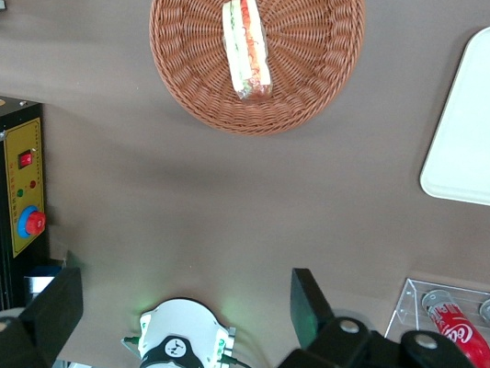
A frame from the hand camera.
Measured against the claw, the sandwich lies right.
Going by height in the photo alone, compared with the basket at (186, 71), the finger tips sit lower.
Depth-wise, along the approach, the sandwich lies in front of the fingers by 31.5 centimetres.
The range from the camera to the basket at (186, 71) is 55.1 centimetres.
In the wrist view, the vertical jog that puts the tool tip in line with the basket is 12.2 centimetres up.
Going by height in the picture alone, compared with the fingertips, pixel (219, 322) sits lower.
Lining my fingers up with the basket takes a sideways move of 3.1 centimetres left.
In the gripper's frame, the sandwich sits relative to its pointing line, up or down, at 14.5 centimetres up.
